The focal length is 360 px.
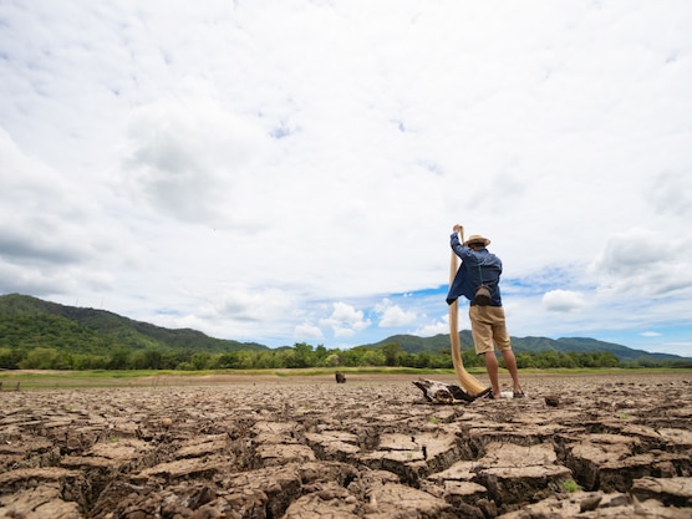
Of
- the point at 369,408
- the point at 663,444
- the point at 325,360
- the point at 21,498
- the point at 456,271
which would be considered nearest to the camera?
the point at 21,498

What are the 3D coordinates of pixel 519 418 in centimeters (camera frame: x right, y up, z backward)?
(155, -143, -314)

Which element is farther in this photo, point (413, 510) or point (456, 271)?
point (456, 271)

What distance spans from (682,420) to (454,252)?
3.32 meters

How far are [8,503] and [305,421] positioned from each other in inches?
91.0

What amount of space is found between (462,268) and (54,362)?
61.3 m

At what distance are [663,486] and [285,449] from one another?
1947mm

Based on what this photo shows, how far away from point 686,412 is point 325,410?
359 centimetres

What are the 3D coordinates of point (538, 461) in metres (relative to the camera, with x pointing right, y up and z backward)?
(1.04, -1.09, -1.90)

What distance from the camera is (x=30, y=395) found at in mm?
8103

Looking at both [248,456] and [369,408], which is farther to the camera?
[369,408]

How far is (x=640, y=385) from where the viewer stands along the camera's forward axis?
7.50 metres

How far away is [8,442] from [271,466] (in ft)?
7.18

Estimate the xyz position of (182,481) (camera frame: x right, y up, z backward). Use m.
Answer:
(-0.82, -1.12, -1.83)

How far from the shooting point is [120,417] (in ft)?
13.0

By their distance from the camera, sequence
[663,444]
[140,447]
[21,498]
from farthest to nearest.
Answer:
[140,447]
[663,444]
[21,498]

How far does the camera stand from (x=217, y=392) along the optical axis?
852 cm

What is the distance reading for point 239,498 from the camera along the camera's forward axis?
1.49m

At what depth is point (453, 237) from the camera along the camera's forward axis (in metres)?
5.67

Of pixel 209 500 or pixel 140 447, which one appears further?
pixel 140 447

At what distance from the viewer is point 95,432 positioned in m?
2.98

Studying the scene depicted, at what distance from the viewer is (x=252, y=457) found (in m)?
2.26

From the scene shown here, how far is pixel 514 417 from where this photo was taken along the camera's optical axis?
10.6ft
